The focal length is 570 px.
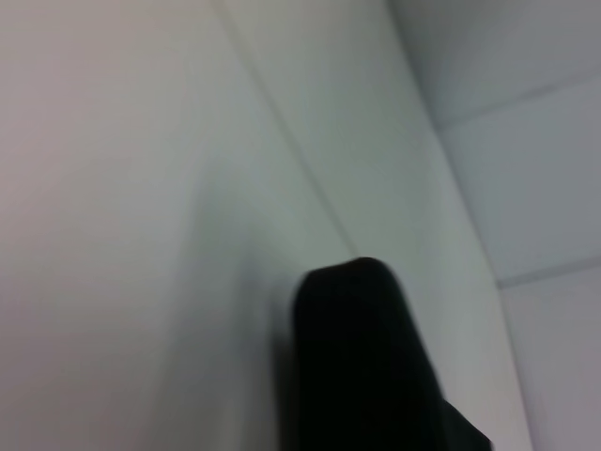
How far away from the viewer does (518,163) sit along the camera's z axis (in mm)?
960

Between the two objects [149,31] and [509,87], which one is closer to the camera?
[149,31]

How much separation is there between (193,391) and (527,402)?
873mm

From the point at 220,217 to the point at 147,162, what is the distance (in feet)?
0.14

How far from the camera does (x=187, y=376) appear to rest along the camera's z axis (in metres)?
0.18

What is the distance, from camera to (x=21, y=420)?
0.416 feet

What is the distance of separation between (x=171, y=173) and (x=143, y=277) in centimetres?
4.8

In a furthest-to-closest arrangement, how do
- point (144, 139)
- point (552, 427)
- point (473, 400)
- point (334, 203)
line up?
point (552, 427), point (473, 400), point (334, 203), point (144, 139)

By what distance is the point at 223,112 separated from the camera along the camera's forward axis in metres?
0.27

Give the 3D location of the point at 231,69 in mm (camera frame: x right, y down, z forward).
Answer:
(-32, -80, 289)

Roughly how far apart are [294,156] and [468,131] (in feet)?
2.26

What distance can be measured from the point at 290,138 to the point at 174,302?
170 millimetres

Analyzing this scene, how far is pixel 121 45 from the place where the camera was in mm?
206

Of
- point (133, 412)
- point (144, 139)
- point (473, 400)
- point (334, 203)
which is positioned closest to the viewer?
point (133, 412)

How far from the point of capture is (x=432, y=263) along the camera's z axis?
0.62 m

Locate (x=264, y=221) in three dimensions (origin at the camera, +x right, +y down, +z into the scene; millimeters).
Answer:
(-14, -3, 269)

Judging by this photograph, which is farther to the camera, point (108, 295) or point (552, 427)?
point (552, 427)

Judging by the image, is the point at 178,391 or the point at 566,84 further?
the point at 566,84

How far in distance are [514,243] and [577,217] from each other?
11.1 centimetres

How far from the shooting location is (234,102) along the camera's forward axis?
11.01 inches

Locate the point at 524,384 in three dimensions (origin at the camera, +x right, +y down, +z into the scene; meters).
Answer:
(0.375, 0.255, 0.942)

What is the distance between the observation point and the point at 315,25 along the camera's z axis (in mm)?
464

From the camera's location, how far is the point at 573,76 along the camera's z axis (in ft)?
2.86
